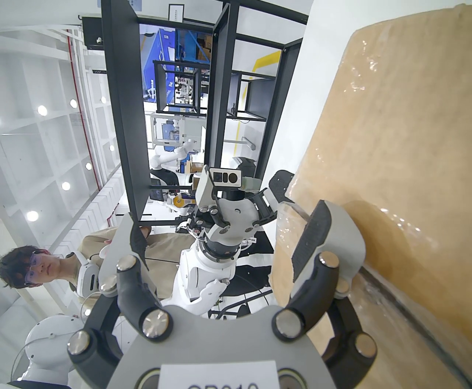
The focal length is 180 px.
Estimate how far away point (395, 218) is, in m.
0.081
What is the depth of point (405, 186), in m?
0.076
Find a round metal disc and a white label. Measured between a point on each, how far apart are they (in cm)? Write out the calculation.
Round metal disc: at (79, 340), depth ≈ 5.8 cm
White label: at (245, 374), depth ≈ 4.5 cm
Difference in the image plane ≈ 5.4 cm
Depth difference = 5.8 - 4.5 = 1.3 cm
Total distance = √(difference in the image plane² + depth difference²) = √(5.4² + 1.3²) = 5.6 cm
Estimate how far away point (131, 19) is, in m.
0.551
